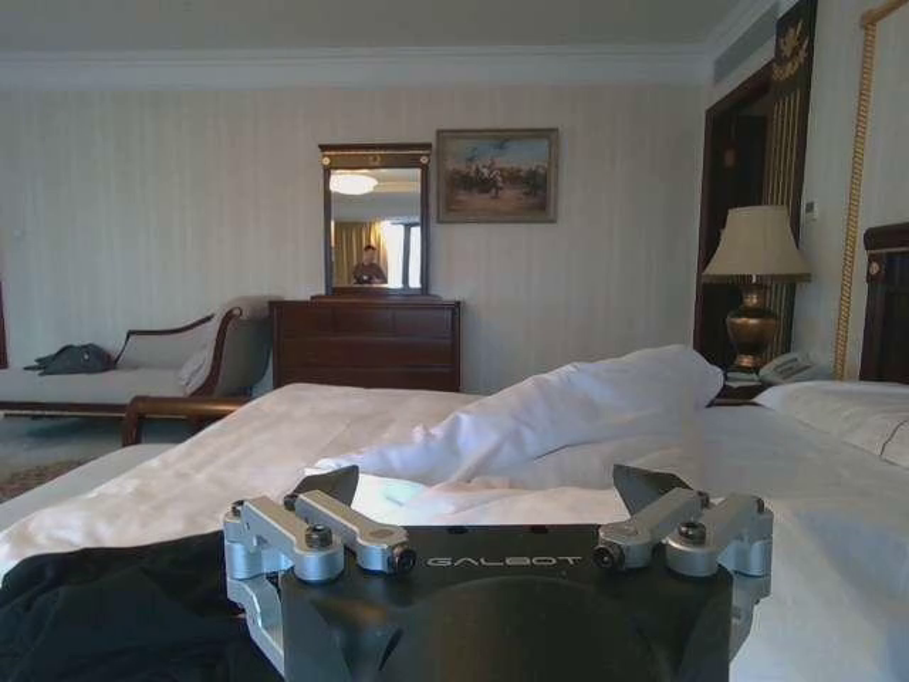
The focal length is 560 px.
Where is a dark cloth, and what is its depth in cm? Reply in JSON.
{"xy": [134, 614], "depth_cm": 49.4}
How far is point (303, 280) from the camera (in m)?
3.609
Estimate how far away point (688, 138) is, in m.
3.417
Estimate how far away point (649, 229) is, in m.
3.488
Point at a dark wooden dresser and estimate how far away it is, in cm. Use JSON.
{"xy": [343, 341], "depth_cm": 321.7}
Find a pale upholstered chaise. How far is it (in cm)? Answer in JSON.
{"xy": [216, 355], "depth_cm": 301.4}
